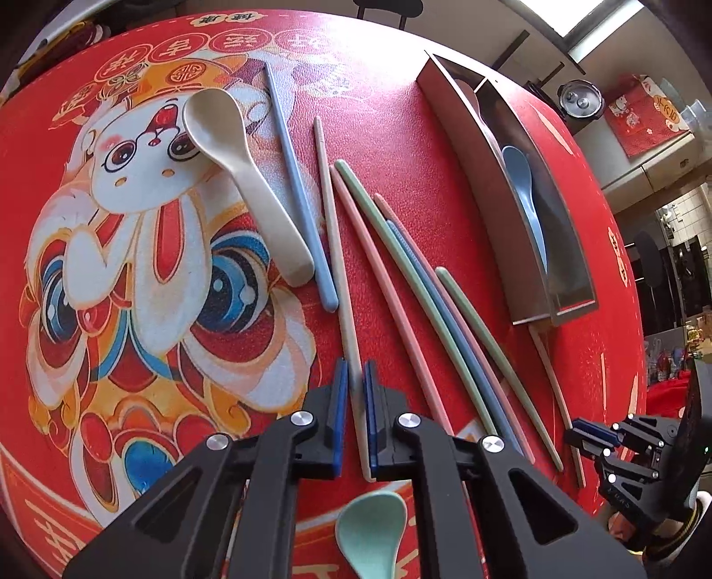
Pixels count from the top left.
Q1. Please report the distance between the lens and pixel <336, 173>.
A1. Maybe 6.1 in.

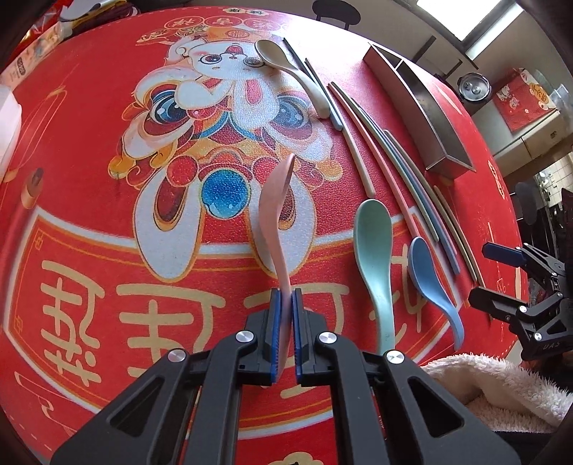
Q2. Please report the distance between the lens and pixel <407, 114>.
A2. Maybe 9.4 in.

